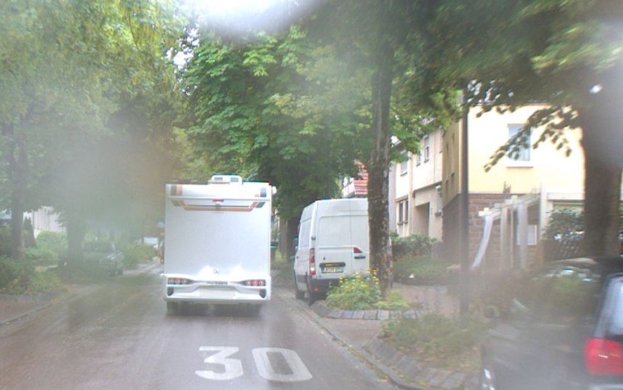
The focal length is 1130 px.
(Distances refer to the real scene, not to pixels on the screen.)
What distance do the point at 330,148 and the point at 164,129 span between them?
6548mm

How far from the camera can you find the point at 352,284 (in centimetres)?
2578

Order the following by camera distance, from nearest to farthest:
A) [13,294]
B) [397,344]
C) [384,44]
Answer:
[384,44]
[397,344]
[13,294]

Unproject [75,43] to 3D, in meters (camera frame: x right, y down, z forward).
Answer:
(-4.12, -2.53, 19.68)

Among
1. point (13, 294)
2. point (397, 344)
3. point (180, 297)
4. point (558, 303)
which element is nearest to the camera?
point (558, 303)

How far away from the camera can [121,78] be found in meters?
21.8

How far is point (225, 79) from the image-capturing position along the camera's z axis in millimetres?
36400

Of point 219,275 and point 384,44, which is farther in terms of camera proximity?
point 219,275

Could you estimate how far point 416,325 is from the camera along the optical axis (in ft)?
51.9

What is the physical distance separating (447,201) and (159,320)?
23702 millimetres

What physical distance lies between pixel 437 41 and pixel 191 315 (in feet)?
36.3

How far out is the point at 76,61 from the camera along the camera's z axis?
21.6m

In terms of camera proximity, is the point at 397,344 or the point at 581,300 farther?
the point at 397,344

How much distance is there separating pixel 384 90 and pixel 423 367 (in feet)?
40.6

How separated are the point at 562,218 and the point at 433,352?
10.8 metres

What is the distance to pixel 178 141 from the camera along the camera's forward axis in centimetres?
4465

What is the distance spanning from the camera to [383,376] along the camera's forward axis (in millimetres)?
13266

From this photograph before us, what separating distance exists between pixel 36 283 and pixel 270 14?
55.0 ft

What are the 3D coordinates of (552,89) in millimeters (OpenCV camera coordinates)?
(2224, -925, 10691)

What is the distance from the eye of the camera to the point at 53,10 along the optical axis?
1649 cm

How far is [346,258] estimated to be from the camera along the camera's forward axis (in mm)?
27209

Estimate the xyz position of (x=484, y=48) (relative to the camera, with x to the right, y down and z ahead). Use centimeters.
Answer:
(162, -131, 1083)
